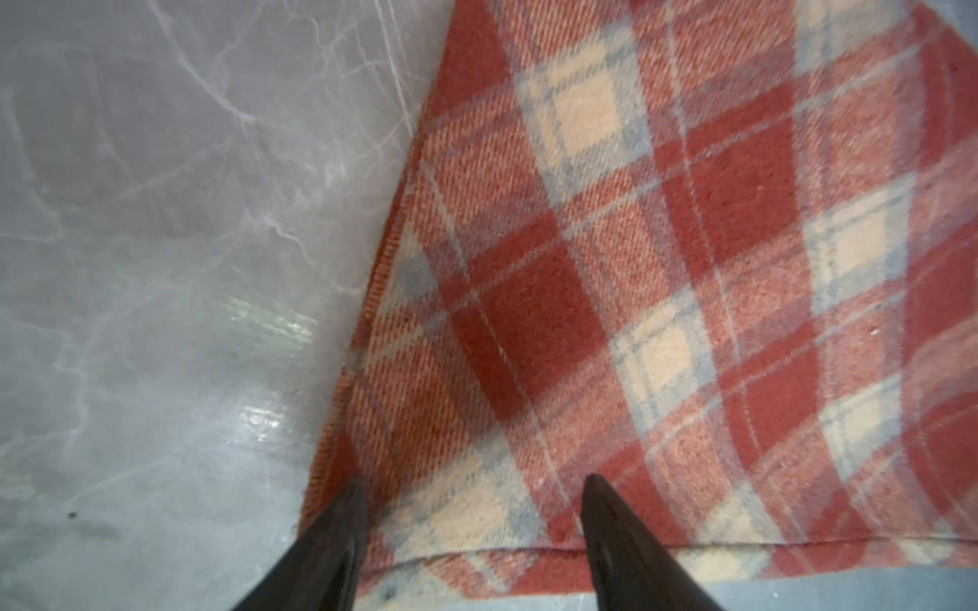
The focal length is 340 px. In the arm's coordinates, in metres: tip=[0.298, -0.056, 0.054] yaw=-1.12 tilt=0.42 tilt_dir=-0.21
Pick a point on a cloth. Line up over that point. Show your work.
Cloth: at (674, 289)
Spot straight below the gripper: (450, 438)
Offset right in the image ≈ 0.084 m
Offset up in the image ≈ 0.049 m
Image right, in the arm's axes = (cos(yaw), sin(yaw)) = (cos(-1.12), sin(-1.12)) = (0.436, -0.900)
Image up, in the arm's axes = (-sin(yaw), cos(yaw)) = (0.900, 0.436)
Move = offset right × image right + offset up × image up = 0.084 × (0.436, -0.900) + 0.049 × (0.900, 0.436) = (0.081, -0.054) m
Target = tip + move = (0.298, -0.056) + (0.081, -0.054) = (0.379, -0.110) m
Distance to move = √(0.081² + (-0.054)²) = 0.097 m
Lined up to begin with (within 0.02 m)? 0.097 ≥ 0.02, so no
